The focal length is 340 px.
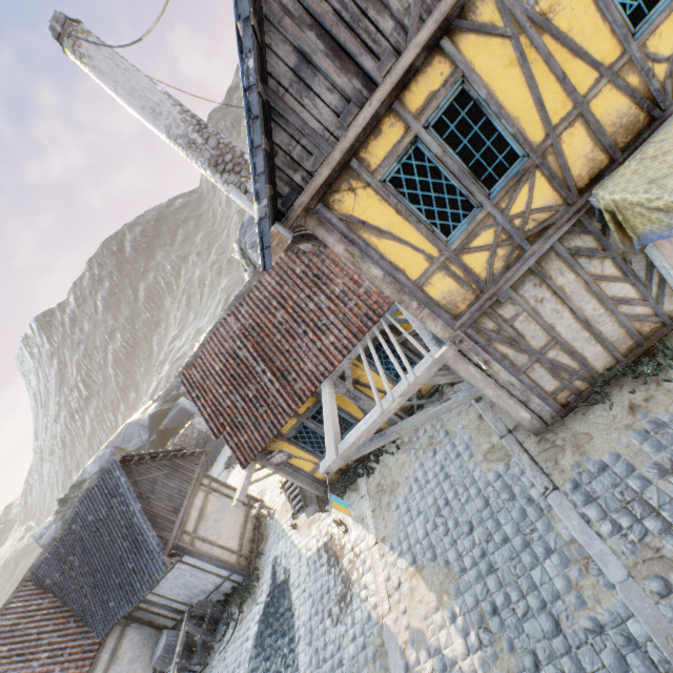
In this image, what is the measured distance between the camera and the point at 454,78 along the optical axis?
3928 mm

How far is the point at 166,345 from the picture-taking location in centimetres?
7856

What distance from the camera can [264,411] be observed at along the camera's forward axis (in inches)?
371

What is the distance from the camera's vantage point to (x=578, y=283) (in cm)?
518

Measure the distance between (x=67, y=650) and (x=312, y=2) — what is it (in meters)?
17.4

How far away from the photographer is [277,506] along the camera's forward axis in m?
13.1

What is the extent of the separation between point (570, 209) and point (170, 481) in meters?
13.9

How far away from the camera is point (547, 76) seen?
4.02m

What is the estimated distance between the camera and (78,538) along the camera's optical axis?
1165 centimetres

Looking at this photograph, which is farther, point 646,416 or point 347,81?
point 646,416

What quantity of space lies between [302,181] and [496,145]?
99.5 inches

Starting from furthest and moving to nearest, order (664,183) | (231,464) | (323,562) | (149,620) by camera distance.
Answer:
1. (231,464)
2. (149,620)
3. (323,562)
4. (664,183)

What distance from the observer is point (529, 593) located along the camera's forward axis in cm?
511

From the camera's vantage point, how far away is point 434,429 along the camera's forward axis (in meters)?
8.70

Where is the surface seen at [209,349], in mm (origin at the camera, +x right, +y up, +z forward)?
(-3930, -408, 10438)

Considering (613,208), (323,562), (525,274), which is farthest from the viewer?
(323,562)

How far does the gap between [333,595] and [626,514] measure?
6.58m

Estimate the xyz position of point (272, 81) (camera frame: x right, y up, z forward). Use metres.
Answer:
(-0.68, 2.74, 3.62)

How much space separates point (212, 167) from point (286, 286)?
11.2 feet

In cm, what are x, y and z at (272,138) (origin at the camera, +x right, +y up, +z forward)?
(-72, 226, 383)

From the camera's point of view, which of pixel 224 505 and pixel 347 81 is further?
pixel 224 505

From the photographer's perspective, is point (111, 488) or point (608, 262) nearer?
point (608, 262)

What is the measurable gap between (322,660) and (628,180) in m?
10.3
